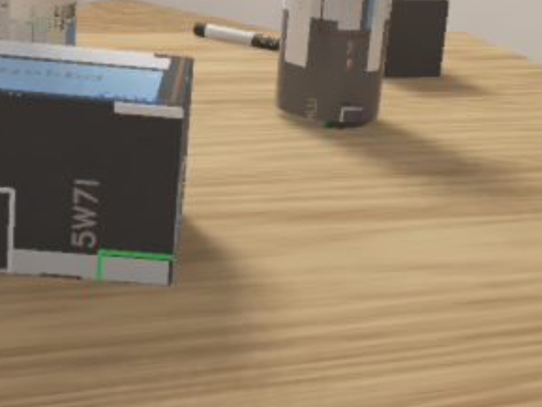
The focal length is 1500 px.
farther-by the pen at pixel (237, 36) vs the spot at pixel (329, 29) ... 22.2 centimeters
deeper object, the jar at pixel (336, 6) vs the spot at pixel (466, 319) ... The jar at pixel (336, 6)
the spot at pixel (194, 164) vs the spot at pixel (38, 220) farther ... The spot at pixel (194, 164)
closest to lens, the spot at pixel (246, 47) or the spot at pixel (379, 34) ... The spot at pixel (379, 34)
